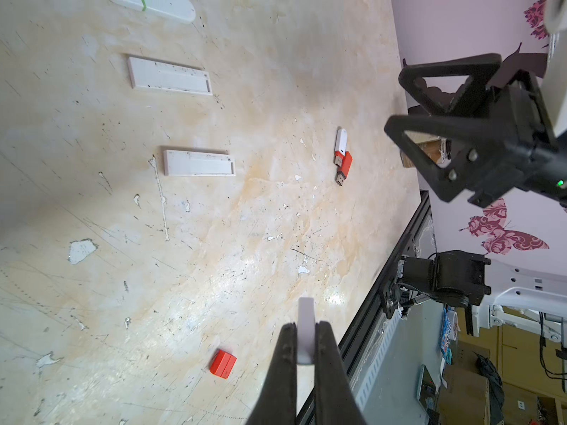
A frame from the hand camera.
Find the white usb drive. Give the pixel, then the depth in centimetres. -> column 342, row 139, 34 cm
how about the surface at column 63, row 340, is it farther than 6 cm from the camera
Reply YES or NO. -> YES
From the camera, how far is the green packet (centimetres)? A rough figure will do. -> The camera can't see the green packet from here.
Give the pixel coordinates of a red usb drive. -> column 346, row 165
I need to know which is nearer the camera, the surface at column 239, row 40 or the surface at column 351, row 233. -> The surface at column 239, row 40 is closer.
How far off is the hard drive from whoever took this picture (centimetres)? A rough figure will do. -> I don't see the hard drive anywhere in the frame.
